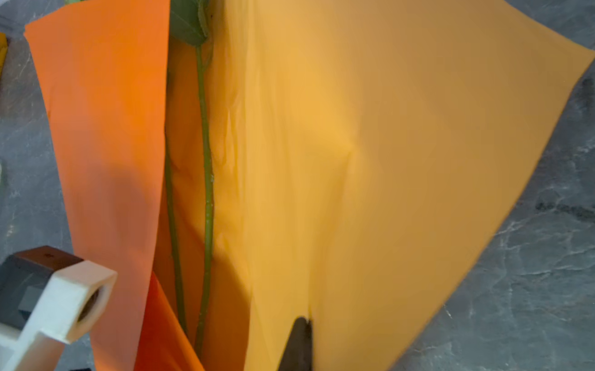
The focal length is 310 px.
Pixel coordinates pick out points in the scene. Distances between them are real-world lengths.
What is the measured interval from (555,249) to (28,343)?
0.263m

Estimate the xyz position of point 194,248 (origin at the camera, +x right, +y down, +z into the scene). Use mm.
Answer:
(-83, 47, 258)

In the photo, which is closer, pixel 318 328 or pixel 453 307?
pixel 318 328

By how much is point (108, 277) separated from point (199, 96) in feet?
0.484

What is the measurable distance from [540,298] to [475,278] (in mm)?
29

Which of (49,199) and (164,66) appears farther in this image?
(49,199)

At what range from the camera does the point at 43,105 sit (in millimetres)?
436

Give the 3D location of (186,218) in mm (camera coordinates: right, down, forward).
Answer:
(-92, 24, 263)

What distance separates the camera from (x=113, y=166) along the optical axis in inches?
10.87

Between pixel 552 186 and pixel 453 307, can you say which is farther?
pixel 453 307

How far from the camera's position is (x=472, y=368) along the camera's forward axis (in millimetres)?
168

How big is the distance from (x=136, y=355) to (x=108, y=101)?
7.83 inches

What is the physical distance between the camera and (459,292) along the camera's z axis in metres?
0.173

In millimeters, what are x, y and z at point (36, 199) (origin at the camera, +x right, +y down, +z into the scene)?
(-346, 15, 424)

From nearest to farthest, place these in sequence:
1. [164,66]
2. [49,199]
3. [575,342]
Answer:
[575,342] → [164,66] → [49,199]

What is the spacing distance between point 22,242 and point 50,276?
36.4 centimetres

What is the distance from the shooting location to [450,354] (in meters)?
0.174

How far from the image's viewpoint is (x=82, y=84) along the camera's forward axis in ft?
0.965

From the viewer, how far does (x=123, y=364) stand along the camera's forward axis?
9.78 inches

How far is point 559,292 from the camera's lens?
151 millimetres

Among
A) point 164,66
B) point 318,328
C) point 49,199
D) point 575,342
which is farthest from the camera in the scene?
point 49,199

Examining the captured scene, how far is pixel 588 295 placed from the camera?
0.145 m

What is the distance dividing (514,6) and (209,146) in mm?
227
